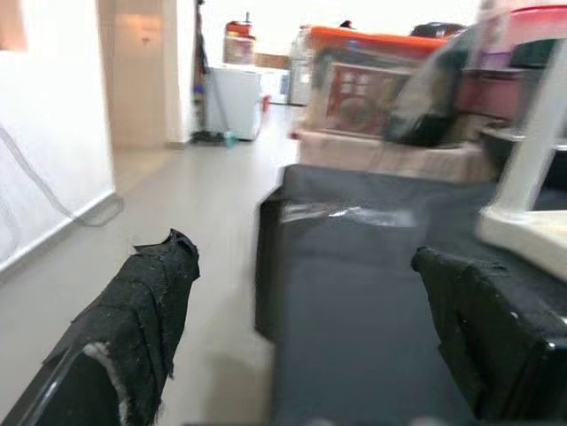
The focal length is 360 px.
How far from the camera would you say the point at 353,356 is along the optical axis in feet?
0.827

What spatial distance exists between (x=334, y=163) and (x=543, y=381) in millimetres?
997

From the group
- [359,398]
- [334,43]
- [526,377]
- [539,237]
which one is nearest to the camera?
[526,377]

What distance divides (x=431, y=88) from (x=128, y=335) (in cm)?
110.8

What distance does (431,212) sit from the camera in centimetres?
53.3

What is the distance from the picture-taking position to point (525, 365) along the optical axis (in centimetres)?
6.1

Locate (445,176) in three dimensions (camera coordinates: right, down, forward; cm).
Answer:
(45.3, -10.0, 102.7)

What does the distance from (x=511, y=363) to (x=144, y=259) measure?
0.254 feet

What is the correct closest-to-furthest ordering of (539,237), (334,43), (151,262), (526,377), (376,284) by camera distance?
(526,377) < (151,262) < (376,284) < (539,237) < (334,43)

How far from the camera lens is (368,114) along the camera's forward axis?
3.354ft

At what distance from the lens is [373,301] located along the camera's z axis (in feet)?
1.027

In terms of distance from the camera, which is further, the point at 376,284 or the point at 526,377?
the point at 376,284

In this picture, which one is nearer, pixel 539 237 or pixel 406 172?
pixel 539 237

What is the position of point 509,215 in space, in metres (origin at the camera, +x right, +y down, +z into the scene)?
(0.280, 0.005, 0.448)

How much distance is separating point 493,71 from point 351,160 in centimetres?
44.9

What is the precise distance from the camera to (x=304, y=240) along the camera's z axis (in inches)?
15.96

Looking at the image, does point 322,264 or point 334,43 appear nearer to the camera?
point 322,264

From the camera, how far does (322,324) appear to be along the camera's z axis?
0.914 ft

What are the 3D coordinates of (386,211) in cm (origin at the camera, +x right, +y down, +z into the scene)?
(14.3, 0.1, 51.5)

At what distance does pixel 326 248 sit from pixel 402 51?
2.571 ft

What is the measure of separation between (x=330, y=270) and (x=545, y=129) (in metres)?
0.300

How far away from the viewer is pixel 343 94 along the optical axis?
1.009 m

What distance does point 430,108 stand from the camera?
101.9 centimetres
